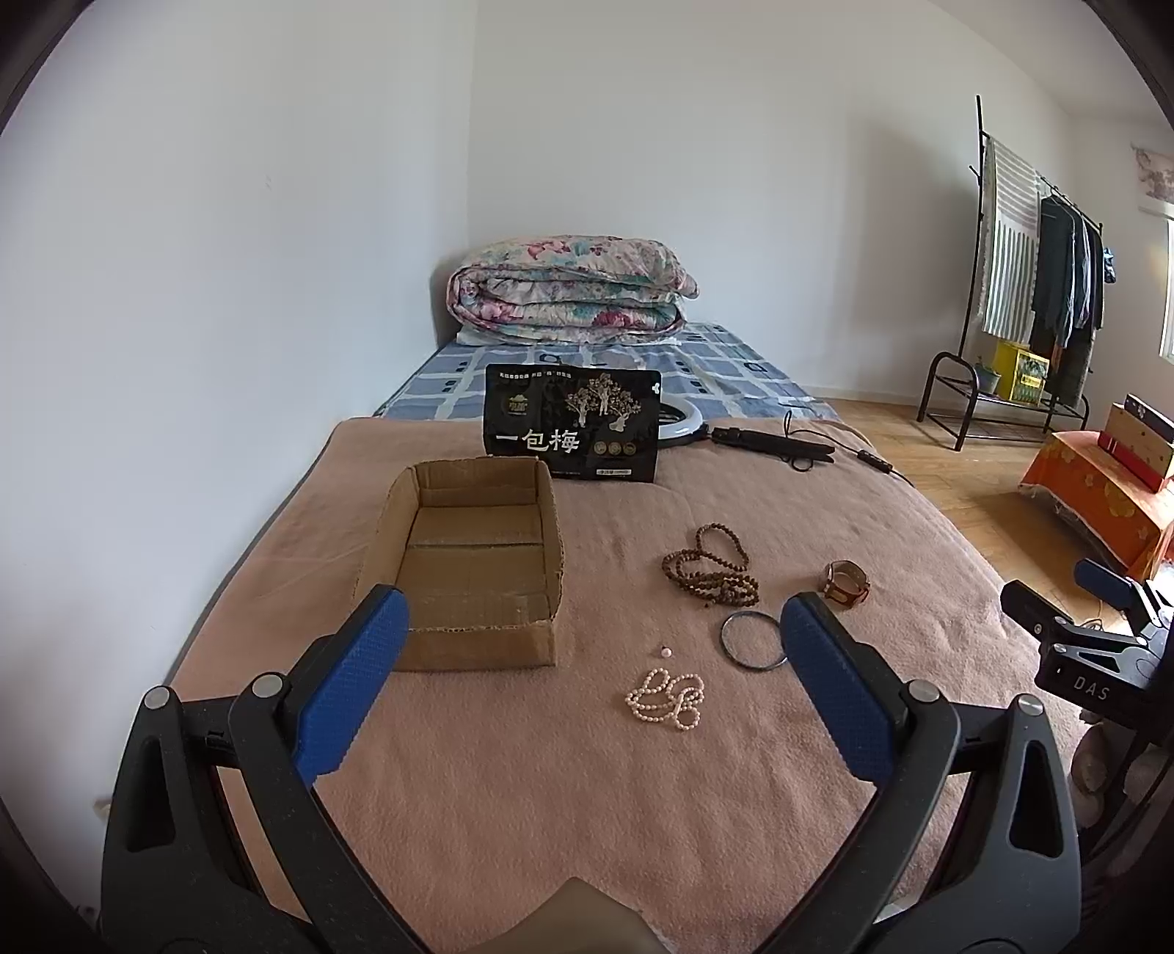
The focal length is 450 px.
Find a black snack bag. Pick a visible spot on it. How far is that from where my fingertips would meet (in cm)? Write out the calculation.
Where the fingertips would meet: at (588, 581), depth ≈ 13.1 cm
Black snack bag: at (593, 422), depth ≈ 59.6 cm
Forward = object depth − fingertip depth = 59.6 − 13.1 = 46.5 cm
Right of the fingertips ≈ 0.5 cm
Down from the fingertips ≈ -8.9 cm
Total distance = √(forward² + right² + down²) = √(46.5² + 0.5² + (-8.9)²) = 47.3 cm
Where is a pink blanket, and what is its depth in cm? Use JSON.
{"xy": [478, 789], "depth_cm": 24.5}
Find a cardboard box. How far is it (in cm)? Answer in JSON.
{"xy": [467, 534], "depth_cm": 49.0}
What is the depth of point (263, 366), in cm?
47.4
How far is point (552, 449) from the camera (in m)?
0.60
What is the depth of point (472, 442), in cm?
70.2
